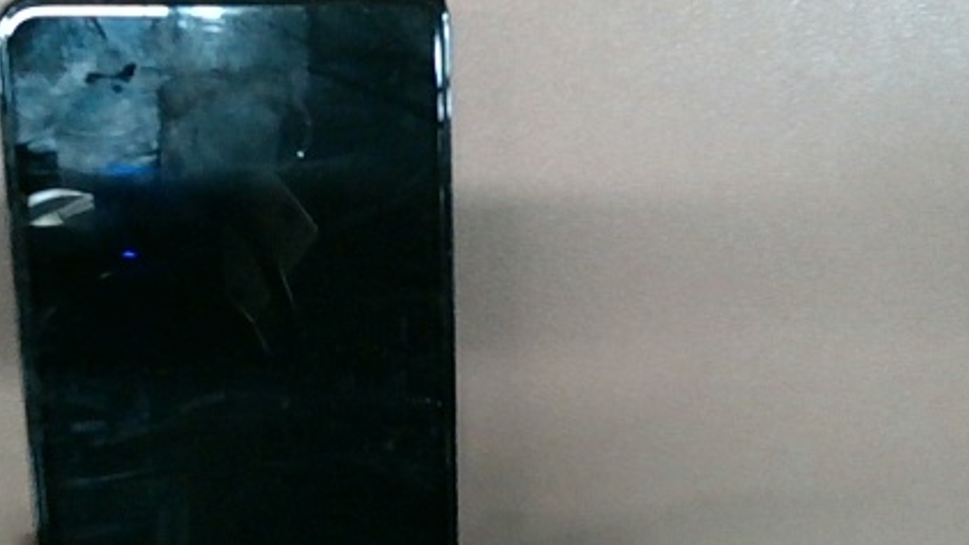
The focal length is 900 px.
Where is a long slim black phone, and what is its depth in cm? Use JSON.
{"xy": [233, 348], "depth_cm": 13.6}
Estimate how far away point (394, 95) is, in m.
0.13
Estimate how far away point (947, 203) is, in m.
0.19
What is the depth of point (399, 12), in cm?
13.1
